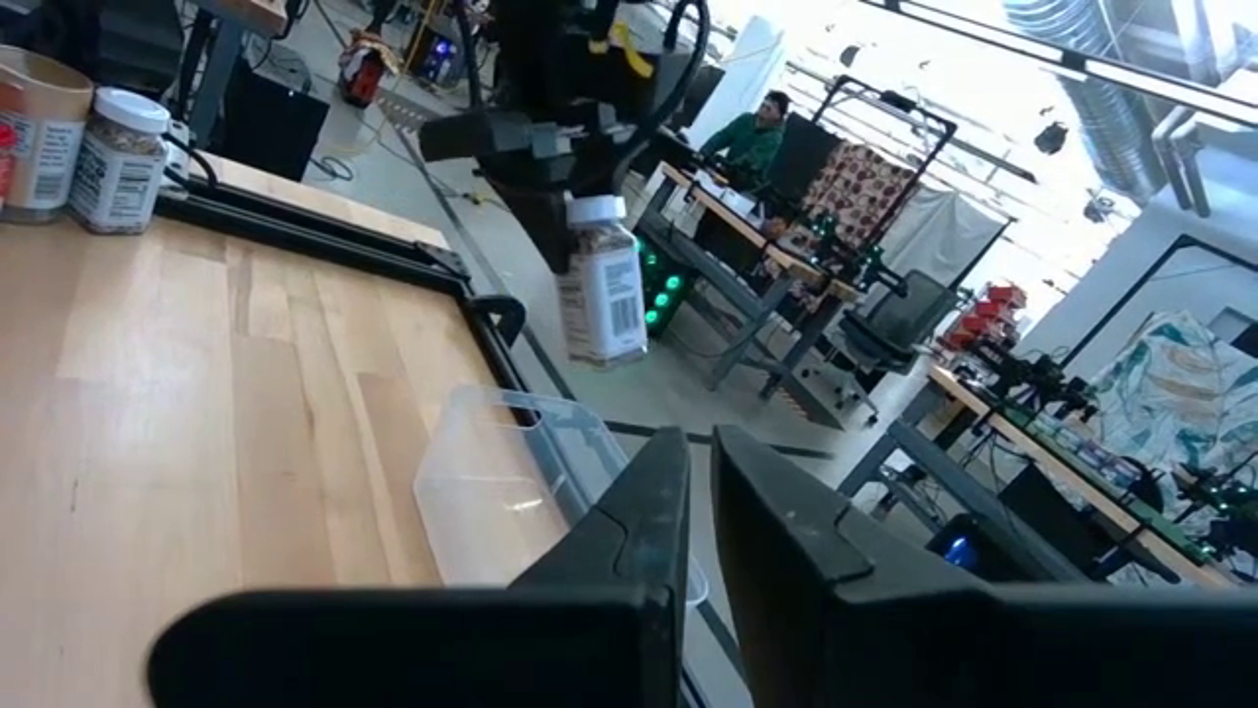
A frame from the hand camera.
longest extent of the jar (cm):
10.4
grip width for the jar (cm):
5.3
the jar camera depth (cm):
39.6
